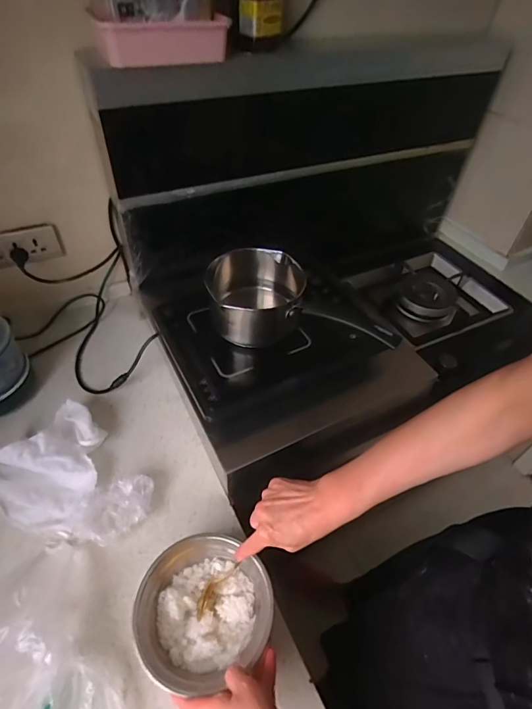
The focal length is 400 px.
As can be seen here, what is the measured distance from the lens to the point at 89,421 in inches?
26.21

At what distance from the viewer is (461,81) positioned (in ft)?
3.30

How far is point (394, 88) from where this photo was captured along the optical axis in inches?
35.88

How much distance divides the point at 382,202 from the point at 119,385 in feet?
2.89

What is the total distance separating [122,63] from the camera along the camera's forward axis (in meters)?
0.57

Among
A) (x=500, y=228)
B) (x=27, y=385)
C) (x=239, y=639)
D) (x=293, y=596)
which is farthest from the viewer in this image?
(x=500, y=228)

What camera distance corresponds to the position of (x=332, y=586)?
1.27 m

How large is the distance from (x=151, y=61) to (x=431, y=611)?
77.7cm

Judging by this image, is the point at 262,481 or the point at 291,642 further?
the point at 262,481

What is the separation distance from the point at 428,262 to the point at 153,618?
3.716 ft

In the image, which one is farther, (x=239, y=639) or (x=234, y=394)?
(x=234, y=394)

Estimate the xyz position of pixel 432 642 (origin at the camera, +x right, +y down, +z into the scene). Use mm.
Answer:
(156, 270, 373)

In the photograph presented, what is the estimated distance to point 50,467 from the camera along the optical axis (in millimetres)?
614

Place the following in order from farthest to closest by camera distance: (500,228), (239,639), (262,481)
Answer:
1. (500,228)
2. (262,481)
3. (239,639)

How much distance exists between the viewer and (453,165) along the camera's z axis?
1.14m

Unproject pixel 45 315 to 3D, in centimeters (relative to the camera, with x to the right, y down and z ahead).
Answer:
(-51.3, -9.1, 92.5)

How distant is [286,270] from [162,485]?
1.430 feet

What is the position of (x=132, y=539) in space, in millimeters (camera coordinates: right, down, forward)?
(-200, 277, 596)

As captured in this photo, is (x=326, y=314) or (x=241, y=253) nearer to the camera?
(x=326, y=314)

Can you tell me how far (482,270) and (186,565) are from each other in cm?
113.6

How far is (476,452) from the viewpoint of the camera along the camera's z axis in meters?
0.41

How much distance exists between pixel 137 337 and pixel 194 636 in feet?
1.91

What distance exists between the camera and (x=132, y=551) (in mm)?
584
